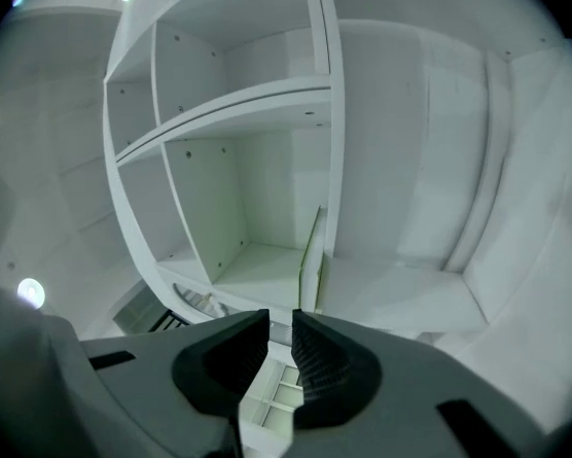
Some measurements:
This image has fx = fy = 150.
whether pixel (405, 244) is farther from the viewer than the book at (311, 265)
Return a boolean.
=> true
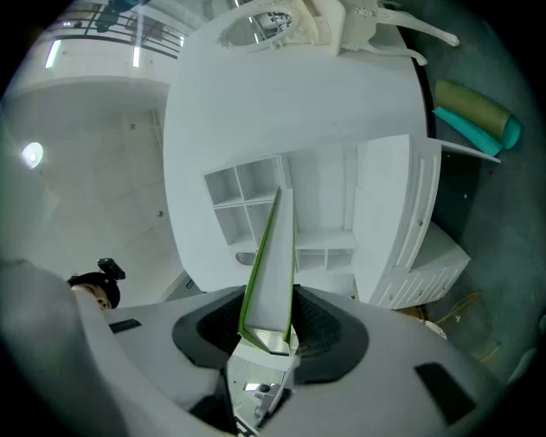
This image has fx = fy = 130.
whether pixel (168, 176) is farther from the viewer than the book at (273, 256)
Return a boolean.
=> true
